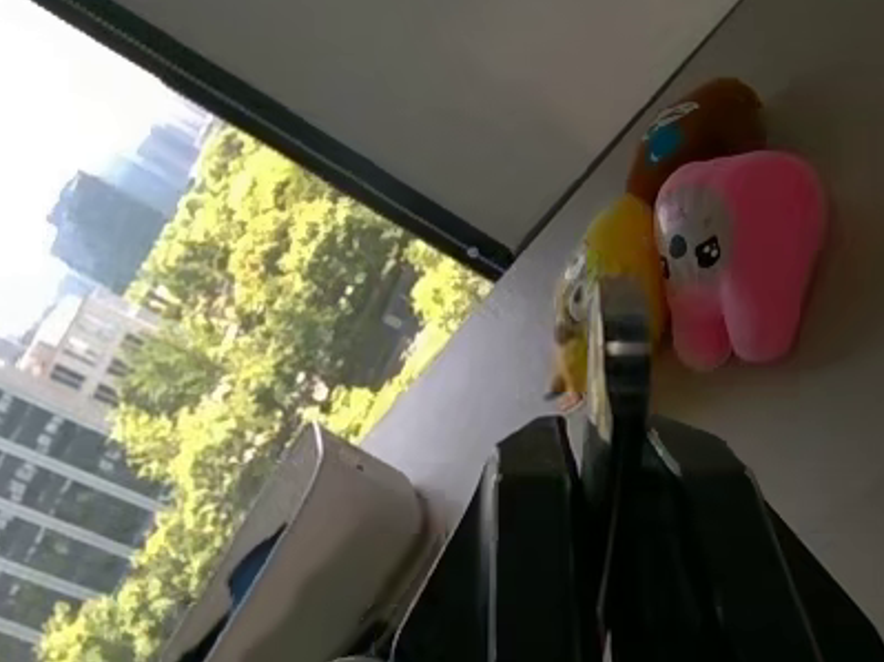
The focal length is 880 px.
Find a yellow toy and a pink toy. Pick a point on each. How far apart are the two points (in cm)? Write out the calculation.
Yellow toy: at (617, 246), depth ~ 42.6 cm
Pink toy: at (741, 218), depth ~ 35.9 cm
Gap in the image plane ~ 4.3 cm
Depth gap = 42.6 - 35.9 = 6.7 cm
Total distance = sqrt(gap in the image plane**2 + depth gap**2) = sqrt(4.3**2 + 6.7**2) = 8.0 cm
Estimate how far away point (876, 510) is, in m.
0.296
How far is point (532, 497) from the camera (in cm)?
7.5
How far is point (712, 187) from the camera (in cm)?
37.2
